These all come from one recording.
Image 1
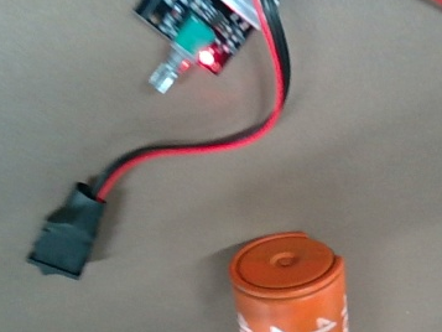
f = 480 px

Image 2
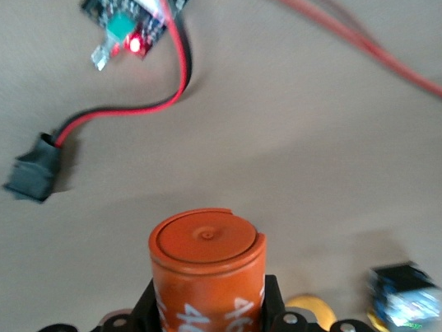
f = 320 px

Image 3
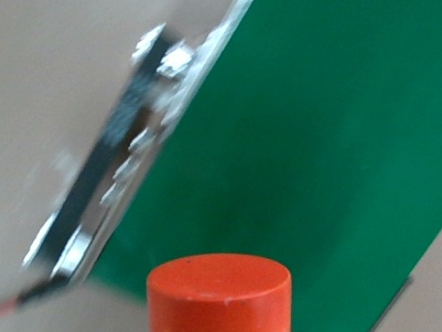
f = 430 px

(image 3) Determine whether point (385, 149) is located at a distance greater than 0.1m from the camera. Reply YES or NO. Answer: YES.
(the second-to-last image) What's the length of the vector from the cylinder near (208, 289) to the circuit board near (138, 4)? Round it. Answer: approx 0.13m
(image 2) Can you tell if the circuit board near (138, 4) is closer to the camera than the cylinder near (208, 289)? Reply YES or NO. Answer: NO.
